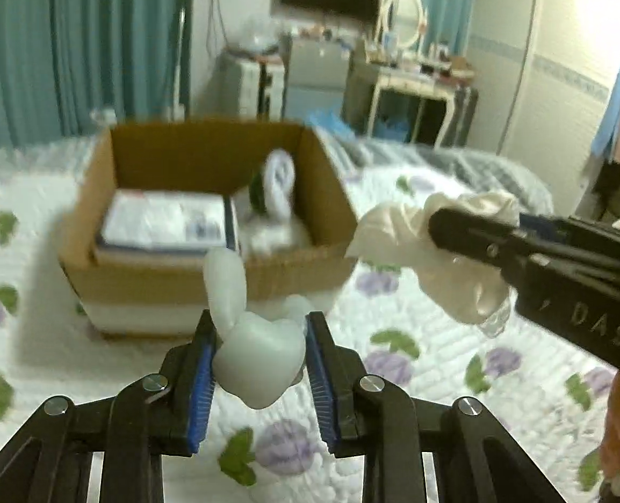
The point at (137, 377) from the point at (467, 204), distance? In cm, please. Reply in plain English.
A straight line from the point at (137, 377) to the point at (467, 204) would be 25.1cm long.
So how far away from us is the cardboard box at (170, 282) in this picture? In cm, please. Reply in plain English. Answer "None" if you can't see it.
The cardboard box at (170, 282) sits 18.6cm from the camera.
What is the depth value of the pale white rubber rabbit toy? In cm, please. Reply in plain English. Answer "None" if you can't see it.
The picture puts the pale white rubber rabbit toy at a depth of 9.5cm.
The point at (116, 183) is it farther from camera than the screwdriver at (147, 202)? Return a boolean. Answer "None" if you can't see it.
None
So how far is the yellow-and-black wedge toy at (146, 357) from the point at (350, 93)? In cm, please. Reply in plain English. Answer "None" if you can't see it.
None
